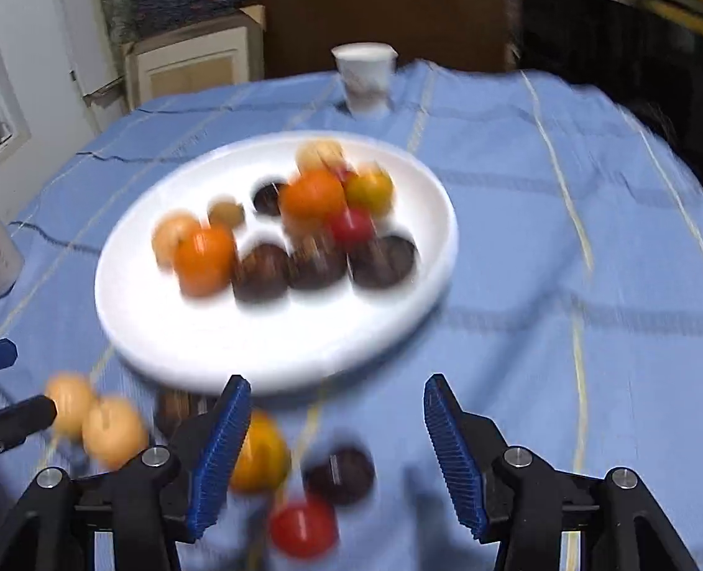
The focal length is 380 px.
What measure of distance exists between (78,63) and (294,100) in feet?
4.134

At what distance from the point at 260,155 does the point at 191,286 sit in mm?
160

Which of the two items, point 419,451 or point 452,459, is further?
point 419,451

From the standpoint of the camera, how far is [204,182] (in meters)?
0.321

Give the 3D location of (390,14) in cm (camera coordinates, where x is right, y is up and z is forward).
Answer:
(13.4, 87.9, 101.3)

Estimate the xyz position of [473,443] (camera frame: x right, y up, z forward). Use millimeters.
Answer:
(29, -38, 82)

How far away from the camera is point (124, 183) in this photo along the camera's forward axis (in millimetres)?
396

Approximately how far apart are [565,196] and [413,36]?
1037 mm

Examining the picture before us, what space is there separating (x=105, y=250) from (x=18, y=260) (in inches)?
7.01

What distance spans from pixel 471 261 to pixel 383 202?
75 mm

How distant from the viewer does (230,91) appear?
1.928 feet

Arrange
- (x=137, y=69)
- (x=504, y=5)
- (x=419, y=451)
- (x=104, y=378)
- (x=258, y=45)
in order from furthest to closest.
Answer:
(x=137, y=69)
(x=258, y=45)
(x=504, y=5)
(x=104, y=378)
(x=419, y=451)

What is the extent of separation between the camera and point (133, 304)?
0.765 feet

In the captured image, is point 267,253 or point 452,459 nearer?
point 452,459

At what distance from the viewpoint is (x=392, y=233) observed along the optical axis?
236 millimetres

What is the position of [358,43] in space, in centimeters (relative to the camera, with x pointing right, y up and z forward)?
(2.9, 80.9, 109.6)

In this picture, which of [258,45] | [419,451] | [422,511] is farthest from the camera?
[258,45]

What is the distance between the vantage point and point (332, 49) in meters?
1.124

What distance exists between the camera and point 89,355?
227 millimetres

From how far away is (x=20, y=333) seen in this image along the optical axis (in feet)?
0.802

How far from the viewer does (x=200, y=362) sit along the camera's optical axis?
0.209 metres

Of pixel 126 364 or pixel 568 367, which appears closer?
pixel 568 367

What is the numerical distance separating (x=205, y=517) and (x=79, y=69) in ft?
5.519
